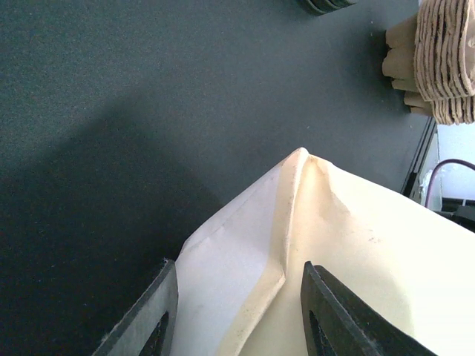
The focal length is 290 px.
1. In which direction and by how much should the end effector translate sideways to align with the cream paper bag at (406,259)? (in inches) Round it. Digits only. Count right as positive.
2
